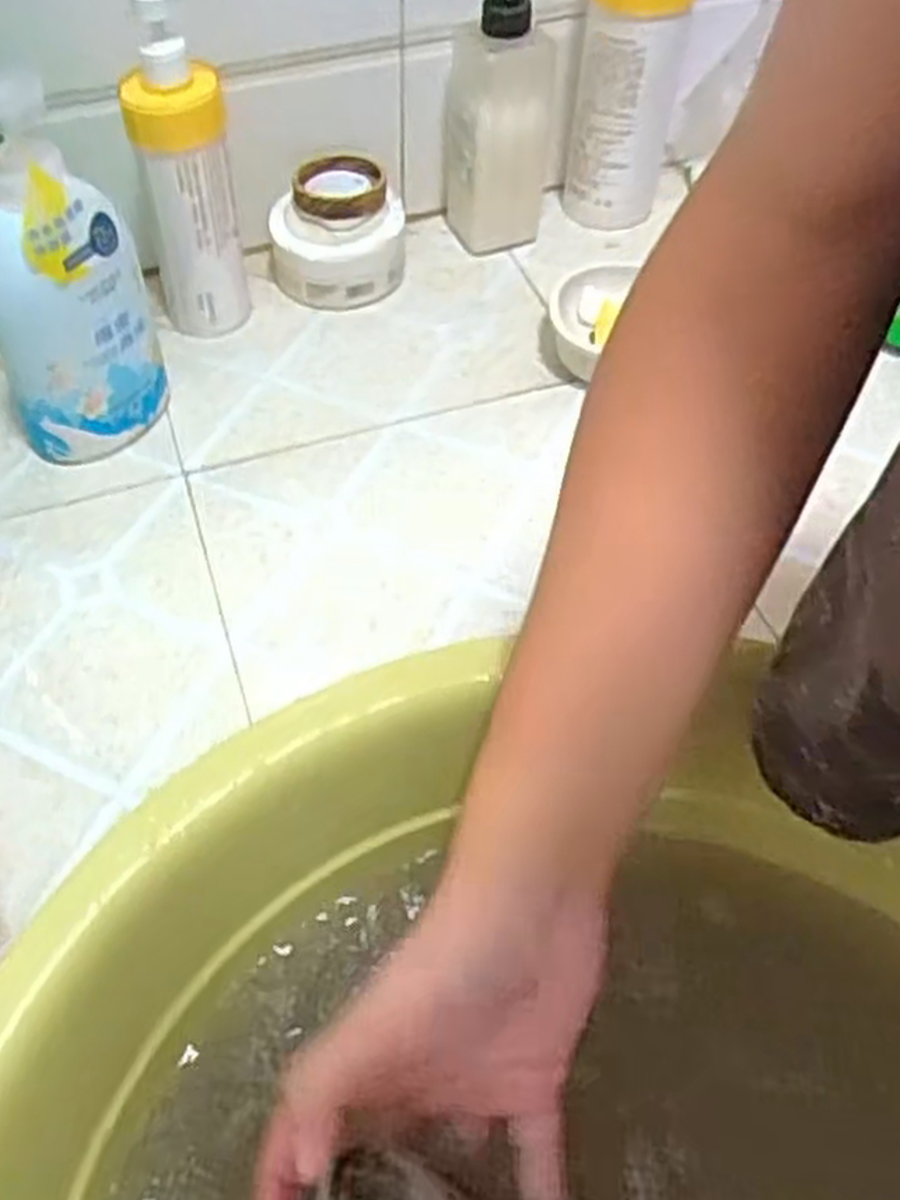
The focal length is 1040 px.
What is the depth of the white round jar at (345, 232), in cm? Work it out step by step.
Opposite edges: (336, 153), (336, 311)
Real size ≈ 12.3 cm
Size in the image = 311 - 153 = 158 px
Depth = focal length * real size / size in the image = 1040 * 12.3 / 158 = 81.0 cm
